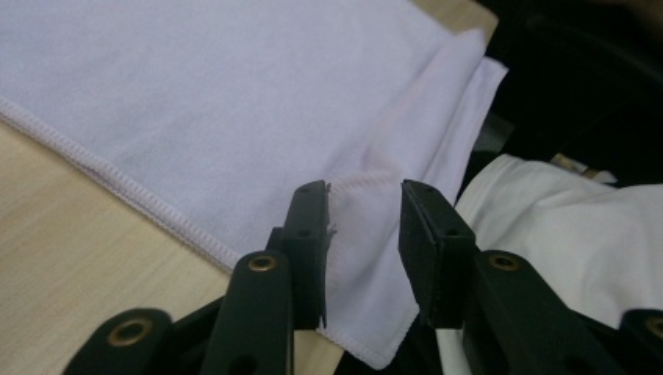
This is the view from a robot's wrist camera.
true distance the spot at [559, 182] to the spot at [49, 55] = 41 cm
front-most of the spot at [290, 227], the spot at [523, 46] = the spot at [290, 227]
the spot at [549, 246] z-depth = 25 cm
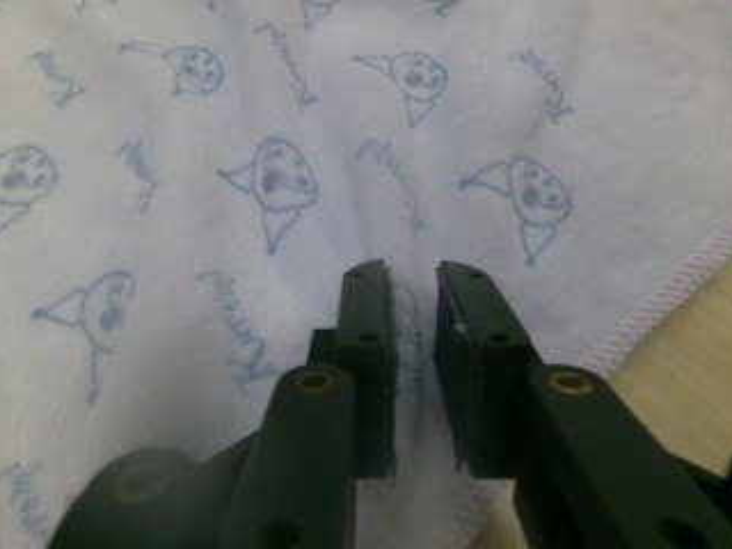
true distance the spot at [44, 524] to the spot at [627, 209] = 15 cm
front-most of the spot at [383, 188], the spot at [371, 422] = the spot at [371, 422]
the spot at [655, 58] z-depth = 16 cm
